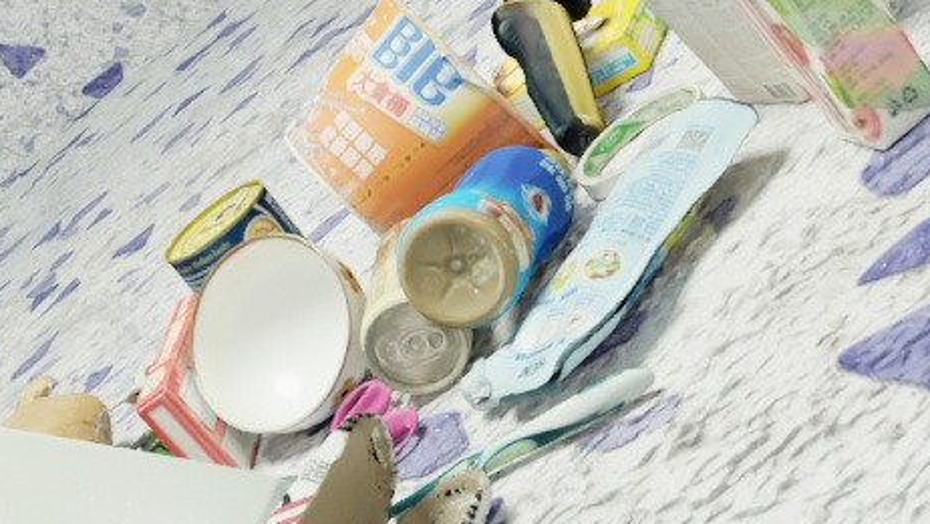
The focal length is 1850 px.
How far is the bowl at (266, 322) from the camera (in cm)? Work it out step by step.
Endpoints: (276, 233), (276, 435)
Physical size ≈ 11.5 cm
Apparent size = 435 - 233 = 202 px
Distance from the camera = focal length × physical size / apparent size = 1850 × 11.5 / 202 = 105.3 cm
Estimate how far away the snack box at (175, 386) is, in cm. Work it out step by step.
Endpoints: (183, 296), (254, 465)
Physical size ≈ 11.0 cm
Apparent size = √((254 - 183)² + (465 - 296)²) = 183 px
Distance from the camera = focal length × physical size / apparent size = 1850 × 11.0 / 183 = 111.2 cm
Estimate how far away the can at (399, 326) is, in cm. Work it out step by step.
Endpoints: (375, 253), (459, 378)
Physical size ≈ 8.1 cm
Apparent size = √((459 - 375)² + (378 - 253)²) = 151 px
Distance from the camera = focal length × physical size / apparent size = 1850 × 8.1 / 151 = 99.2 cm
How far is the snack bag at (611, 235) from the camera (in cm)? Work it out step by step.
Endpoints: (724, 98), (506, 402)
Physical size ≈ 18.2 cm
Apparent size = √((724 - 506)² + (402 - 98)²) = 374 px
Distance from the camera = focal length × physical size / apparent size = 1850 × 18.2 / 374 = 90.0 cm
